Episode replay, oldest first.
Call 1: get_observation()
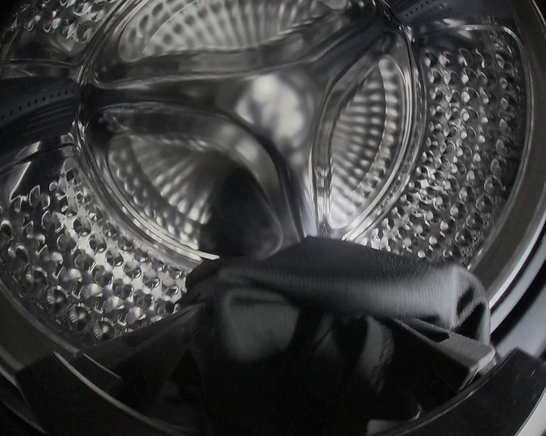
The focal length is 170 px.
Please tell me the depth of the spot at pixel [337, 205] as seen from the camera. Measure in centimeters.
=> 26.8
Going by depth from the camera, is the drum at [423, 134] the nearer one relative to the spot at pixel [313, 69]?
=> Nope
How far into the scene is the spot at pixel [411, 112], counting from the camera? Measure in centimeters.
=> 20.1
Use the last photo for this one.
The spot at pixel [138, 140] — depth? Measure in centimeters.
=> 16.8
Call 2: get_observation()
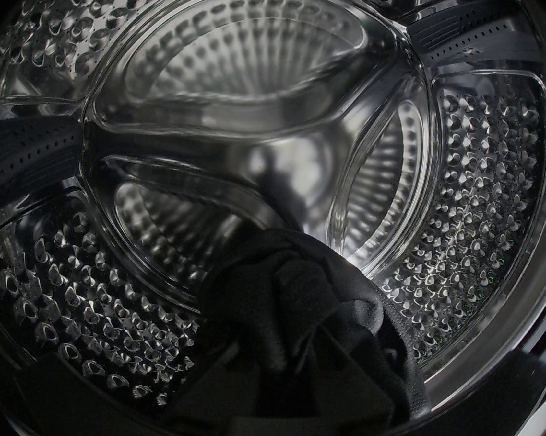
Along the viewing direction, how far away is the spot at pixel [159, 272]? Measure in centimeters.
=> 20.8
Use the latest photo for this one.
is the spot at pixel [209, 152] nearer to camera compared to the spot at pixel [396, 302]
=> Yep
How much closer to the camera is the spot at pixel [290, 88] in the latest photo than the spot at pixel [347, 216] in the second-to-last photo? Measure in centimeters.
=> 15.2
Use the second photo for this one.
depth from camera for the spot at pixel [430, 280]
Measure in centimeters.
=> 18.1
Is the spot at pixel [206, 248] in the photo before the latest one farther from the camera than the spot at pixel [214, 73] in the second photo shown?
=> Yep
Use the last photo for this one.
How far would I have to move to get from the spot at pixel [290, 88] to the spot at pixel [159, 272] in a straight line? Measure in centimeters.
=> 27.7
